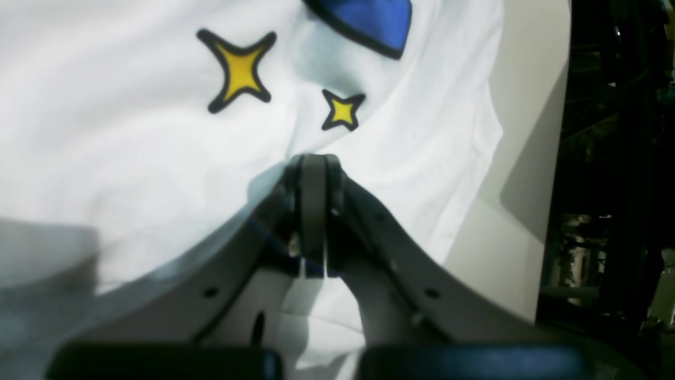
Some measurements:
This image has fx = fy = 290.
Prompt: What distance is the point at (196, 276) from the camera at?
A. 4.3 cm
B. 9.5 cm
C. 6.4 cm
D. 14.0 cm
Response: C

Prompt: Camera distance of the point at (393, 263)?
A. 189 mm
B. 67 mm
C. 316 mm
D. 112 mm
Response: B

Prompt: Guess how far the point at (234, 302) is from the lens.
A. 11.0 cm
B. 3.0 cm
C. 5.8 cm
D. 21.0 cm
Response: C

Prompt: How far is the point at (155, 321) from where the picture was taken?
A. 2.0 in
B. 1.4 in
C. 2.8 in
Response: A

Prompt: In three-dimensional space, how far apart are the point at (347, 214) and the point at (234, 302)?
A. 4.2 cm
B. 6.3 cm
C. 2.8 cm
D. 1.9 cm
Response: A

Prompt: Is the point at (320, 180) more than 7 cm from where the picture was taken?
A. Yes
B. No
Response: A

